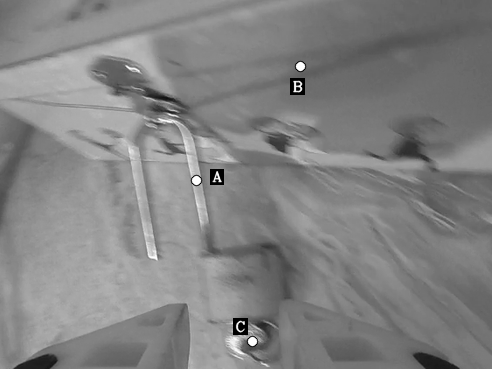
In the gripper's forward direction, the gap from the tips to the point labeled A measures 93 mm.
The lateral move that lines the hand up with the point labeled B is 17 mm right.
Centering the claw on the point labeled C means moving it 7 mm right and 38 mm down.
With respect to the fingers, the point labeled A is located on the left.
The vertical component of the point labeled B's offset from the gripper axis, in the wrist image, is 63 mm up.
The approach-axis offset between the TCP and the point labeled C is 24 mm.
